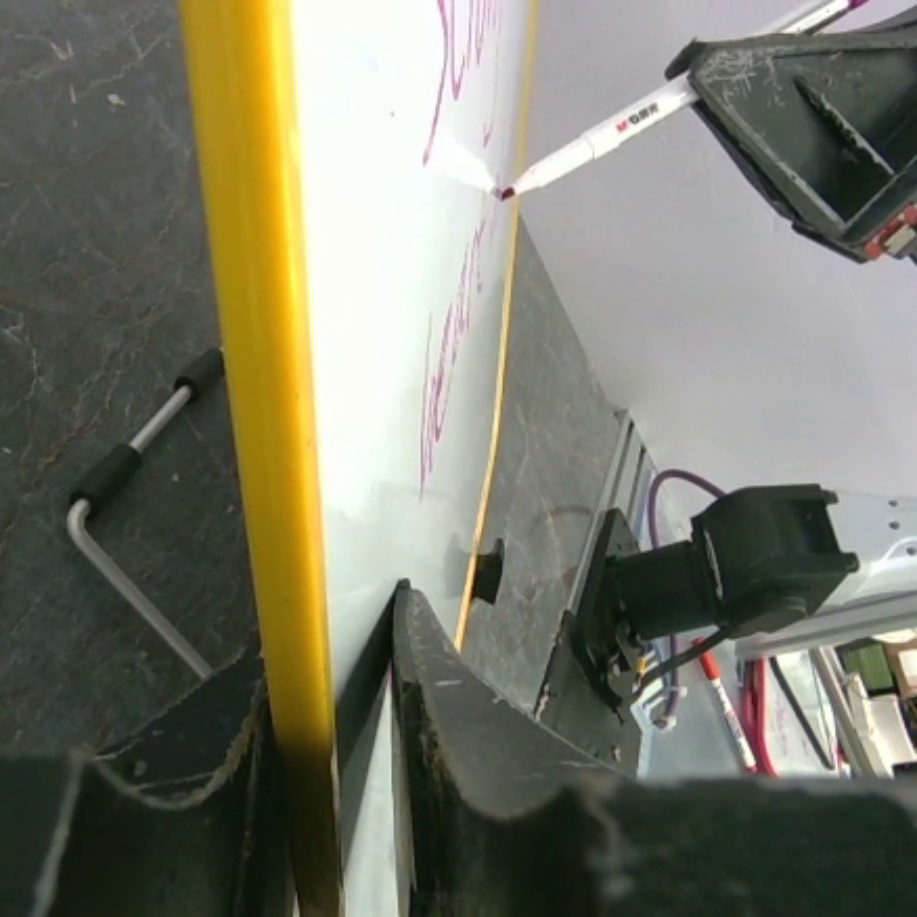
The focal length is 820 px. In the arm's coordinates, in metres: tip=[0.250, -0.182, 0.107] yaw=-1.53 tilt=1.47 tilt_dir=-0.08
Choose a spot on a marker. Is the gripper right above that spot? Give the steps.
Marker: at (587, 141)
Going straight down, the gripper lands at: (24, 725)
Offset right in the image ≈ 0.077 m
Offset up in the image ≈ 0.185 m
Image right, in the arm's axes = (cos(yaw), sin(yaw)) = (cos(-1.53), sin(-1.53)) = (0.041, -0.999)
Image up, in the arm's axes = (-sin(yaw), cos(yaw)) = (0.999, 0.041)
Move = offset right * image right + offset up * image up = 0.077 * (0.041, -0.999) + 0.185 * (0.999, 0.041) = (0.188, -0.069) m
Target = tip + move = (0.250, -0.182) + (0.188, -0.069) = (0.438, -0.251) m
Distance to move = sqrt(0.188^2 + (-0.069)^2) = 0.200 m
Lined up (within 0.02 m)? 0.200 >= 0.02, so no
